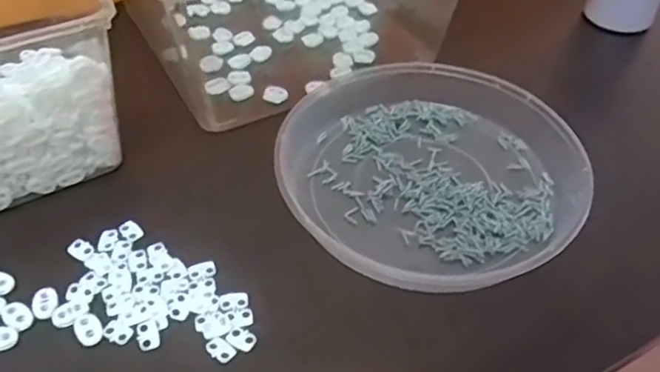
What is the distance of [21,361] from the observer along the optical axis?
364 millimetres

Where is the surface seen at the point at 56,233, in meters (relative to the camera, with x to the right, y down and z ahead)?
(-0.202, 0.035, 0.429)

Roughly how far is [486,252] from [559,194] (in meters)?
0.088

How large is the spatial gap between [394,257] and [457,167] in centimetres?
11.1

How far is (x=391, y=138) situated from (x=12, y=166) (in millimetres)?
300

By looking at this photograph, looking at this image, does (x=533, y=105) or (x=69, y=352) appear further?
(x=533, y=105)

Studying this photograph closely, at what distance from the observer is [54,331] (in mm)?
373

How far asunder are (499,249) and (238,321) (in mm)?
194

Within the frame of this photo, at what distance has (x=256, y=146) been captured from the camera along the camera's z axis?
51.8 centimetres

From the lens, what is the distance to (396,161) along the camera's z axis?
1.605 feet

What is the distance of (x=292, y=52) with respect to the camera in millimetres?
603

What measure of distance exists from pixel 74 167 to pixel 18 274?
0.313 ft

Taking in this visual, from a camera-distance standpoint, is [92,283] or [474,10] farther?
[474,10]

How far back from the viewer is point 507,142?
0.509m

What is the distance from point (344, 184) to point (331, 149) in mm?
45

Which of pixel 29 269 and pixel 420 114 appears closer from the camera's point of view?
pixel 29 269

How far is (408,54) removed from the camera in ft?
1.983

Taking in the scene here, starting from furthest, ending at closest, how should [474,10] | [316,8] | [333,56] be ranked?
[474,10] → [316,8] → [333,56]

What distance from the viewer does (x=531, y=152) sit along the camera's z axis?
0.497 m

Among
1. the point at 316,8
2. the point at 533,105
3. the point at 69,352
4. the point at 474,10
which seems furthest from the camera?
the point at 474,10

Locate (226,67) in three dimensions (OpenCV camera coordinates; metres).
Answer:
(-0.103, -0.118, 0.582)

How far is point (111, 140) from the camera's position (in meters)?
0.462

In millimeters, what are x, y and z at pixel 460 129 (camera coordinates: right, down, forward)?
(117, -51, 523)
